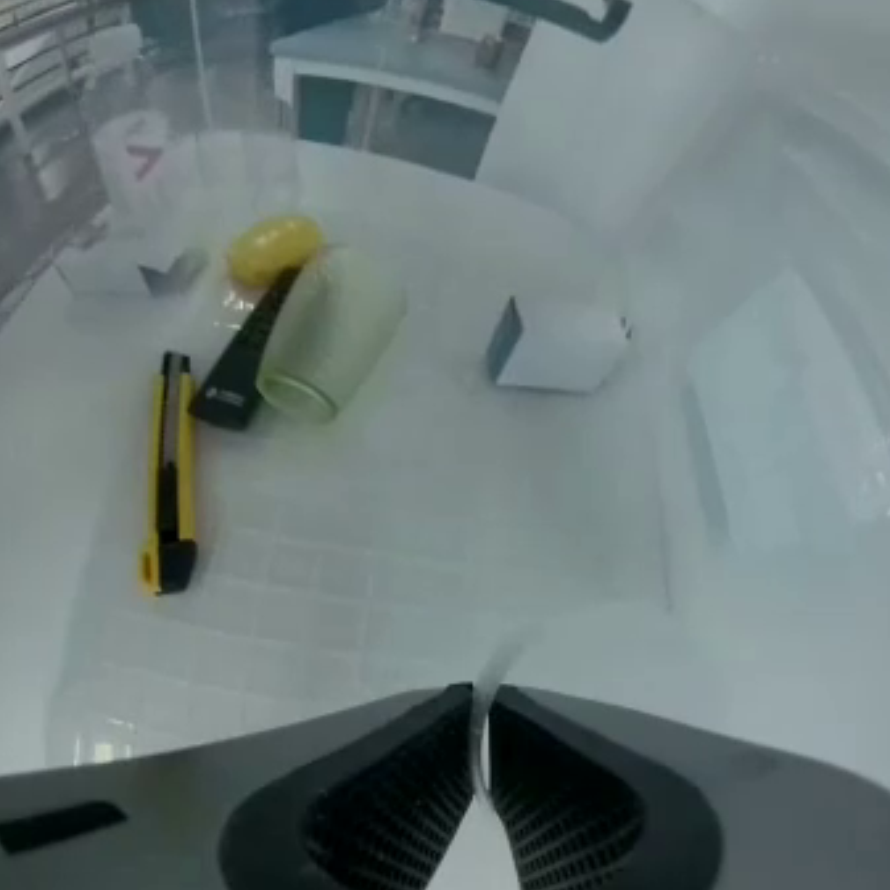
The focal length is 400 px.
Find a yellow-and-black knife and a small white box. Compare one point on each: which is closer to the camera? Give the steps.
Yellow-and-black knife: at (170, 476), depth ≈ 20.5 cm
Small white box: at (555, 342), depth ≈ 28.6 cm
Comparison: 20.5 < 28.6
Answer: yellow-and-black knife
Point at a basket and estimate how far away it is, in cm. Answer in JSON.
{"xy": [394, 579], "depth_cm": 24.2}
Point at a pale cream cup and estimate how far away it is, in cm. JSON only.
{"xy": [331, 331], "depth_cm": 23.1}
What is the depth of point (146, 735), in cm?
16.5
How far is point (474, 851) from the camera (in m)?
0.200
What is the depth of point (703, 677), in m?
0.277
